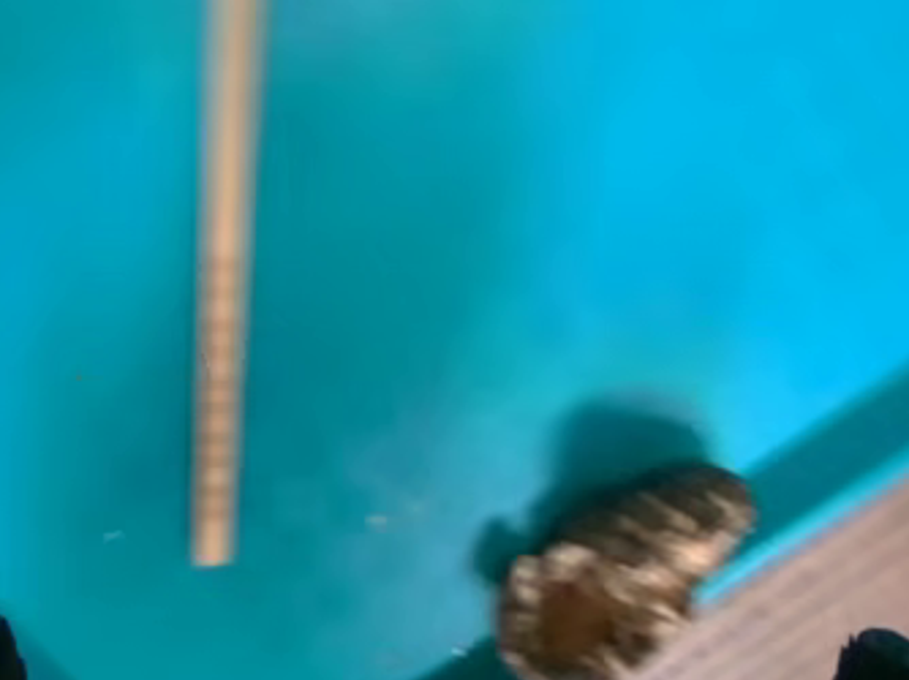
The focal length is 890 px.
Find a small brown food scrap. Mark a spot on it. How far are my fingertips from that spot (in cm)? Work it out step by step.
Where the fingertips would meet: at (425, 663), depth ≈ 9.5 cm
Small brown food scrap: at (597, 594), depth ≈ 19.9 cm
Ahead = object depth − fingertip depth = 19.9 − 9.5 = 10.4 cm
Right of the fingertips ≈ 3.8 cm
Down from the fingertips ≈ 2.1 cm
Straight-line distance = √(ahead² + right² + down²) = √(10.4² + 3.8² + 2.1²) = 11.3 cm
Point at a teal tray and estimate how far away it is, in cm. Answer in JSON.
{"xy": [741, 145], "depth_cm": 19.3}
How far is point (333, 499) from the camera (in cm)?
21.0
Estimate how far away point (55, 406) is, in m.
0.20
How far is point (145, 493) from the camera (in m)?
0.21
